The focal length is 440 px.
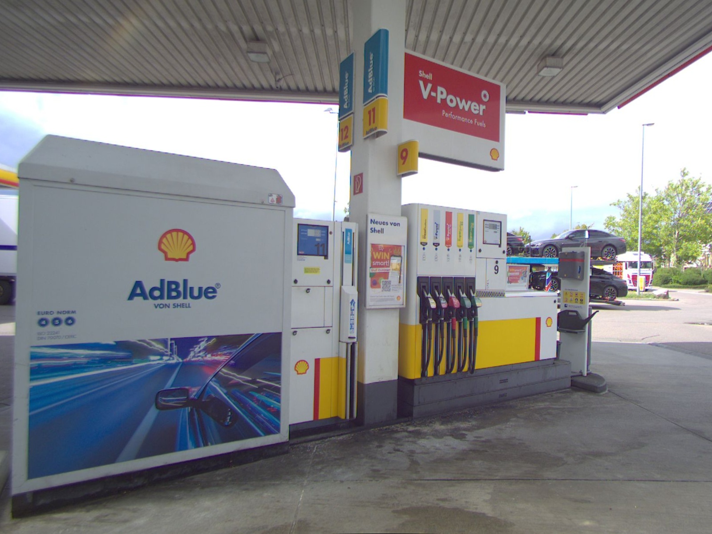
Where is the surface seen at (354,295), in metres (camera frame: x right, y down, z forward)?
(-0.01, 0.27, 4.36)

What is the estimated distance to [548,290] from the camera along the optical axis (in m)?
5.48

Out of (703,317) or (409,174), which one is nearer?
(409,174)

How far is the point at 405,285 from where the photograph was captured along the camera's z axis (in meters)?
4.44

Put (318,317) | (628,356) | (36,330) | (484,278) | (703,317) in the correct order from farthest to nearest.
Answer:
1. (703,317)
2. (628,356)
3. (484,278)
4. (318,317)
5. (36,330)

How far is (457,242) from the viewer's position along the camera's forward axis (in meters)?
4.65

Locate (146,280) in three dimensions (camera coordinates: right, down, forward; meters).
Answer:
(-1.45, 0.09, 3.16)

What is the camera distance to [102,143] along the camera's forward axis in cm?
307

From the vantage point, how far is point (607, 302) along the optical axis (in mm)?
21448

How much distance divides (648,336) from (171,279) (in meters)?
11.6

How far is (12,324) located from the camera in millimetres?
2809

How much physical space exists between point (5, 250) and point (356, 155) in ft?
9.07

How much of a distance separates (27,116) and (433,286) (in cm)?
345

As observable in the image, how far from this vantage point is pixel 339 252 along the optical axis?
4.06 m

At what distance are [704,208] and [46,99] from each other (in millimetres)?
76735

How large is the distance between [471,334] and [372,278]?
4.36ft

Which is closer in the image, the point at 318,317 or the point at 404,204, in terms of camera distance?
the point at 318,317

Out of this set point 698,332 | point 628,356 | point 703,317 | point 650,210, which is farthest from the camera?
point 650,210

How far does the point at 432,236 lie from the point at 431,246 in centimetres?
10

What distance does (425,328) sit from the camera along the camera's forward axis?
14.4ft

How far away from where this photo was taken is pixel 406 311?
174 inches

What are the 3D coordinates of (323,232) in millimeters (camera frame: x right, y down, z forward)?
(-283, -293, 3966)

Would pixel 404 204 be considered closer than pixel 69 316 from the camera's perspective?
No
